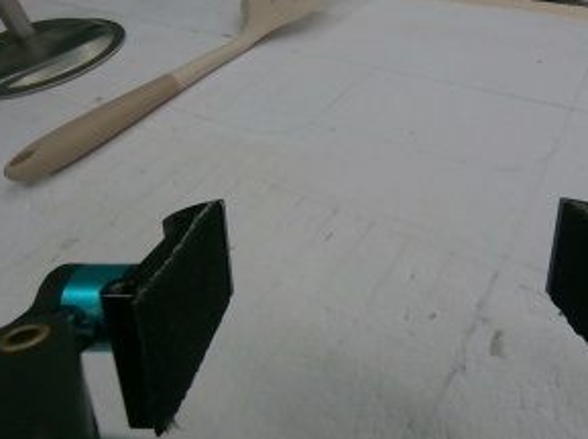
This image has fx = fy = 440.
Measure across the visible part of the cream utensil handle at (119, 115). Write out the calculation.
True size ≈ 20.0 cm
Endpoints: (6, 177), (257, 40)
Size in the image = √((257 - 6)² + (177 - 40)²) = 286 px
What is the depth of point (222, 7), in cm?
42.2
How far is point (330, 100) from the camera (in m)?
0.285
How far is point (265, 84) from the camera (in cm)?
30.9
